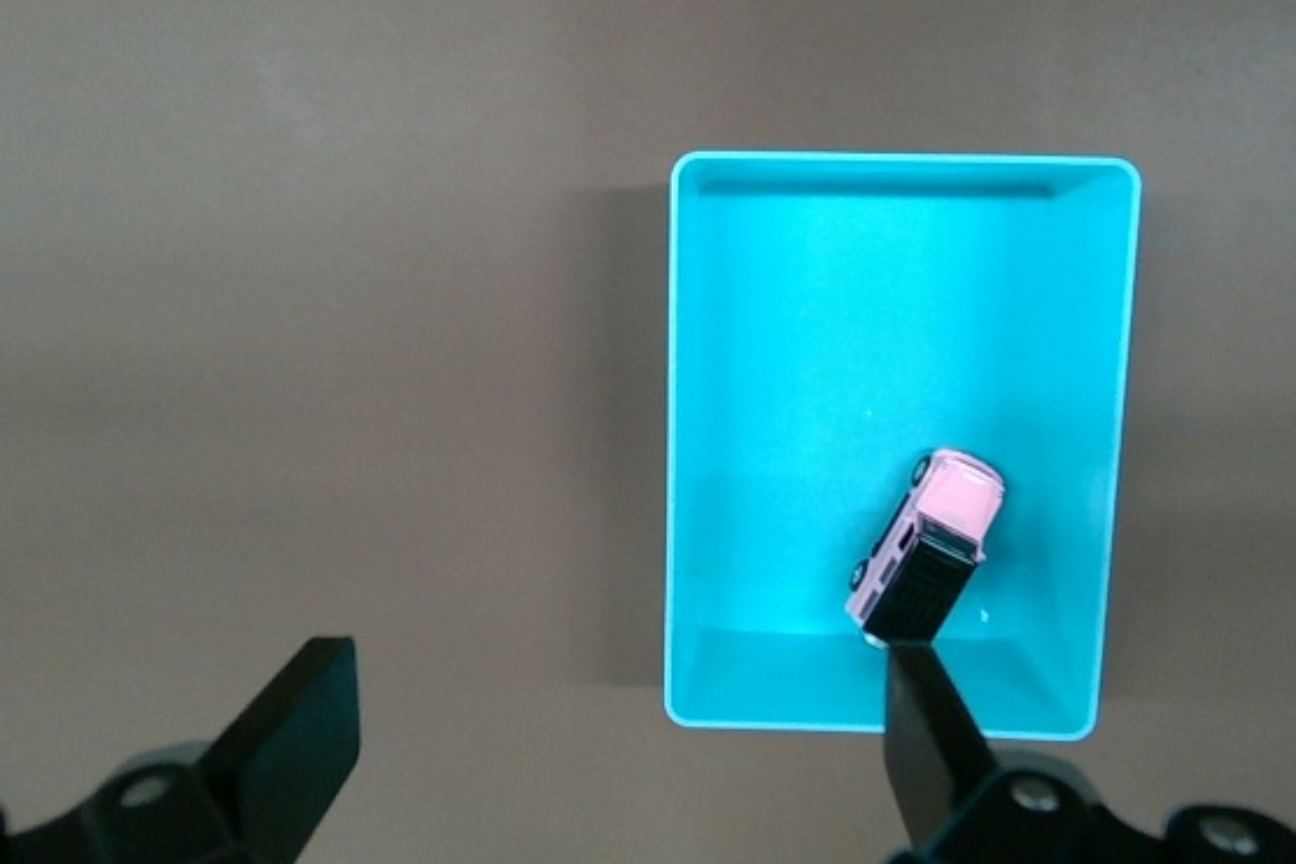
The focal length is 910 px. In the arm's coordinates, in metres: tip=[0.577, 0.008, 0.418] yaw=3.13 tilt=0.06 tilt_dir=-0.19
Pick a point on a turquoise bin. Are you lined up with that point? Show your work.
Turquoise bin: pixel (879, 308)
Going straight down, the gripper lands at: (708, 359)
Offset right in the picture ~ 0.109 m
Offset up in the picture ~ 0.032 m
Picture right, in the arm's axes = (cos(yaw), sin(yaw)) = (cos(3.13), sin(3.13)) = (-1.000, 0.012)
Picture up, in the arm's axes = (-sin(yaw), cos(yaw)) = (-0.012, -1.000)
Move = offset right * picture right + offset up * picture up = 0.109 * (-1.000, 0.012) + 0.032 * (-0.012, -1.000) = (-0.109, -0.031) m
Target = tip + move = (0.577, 0.008) + (-0.109, -0.031) = (0.468, -0.023) m
Length of the move = sqrt((-0.109)**2 + (-0.031)**2) = 0.113 m
Lined up (within 0.02 m)? 0.113 >= 0.02, so no
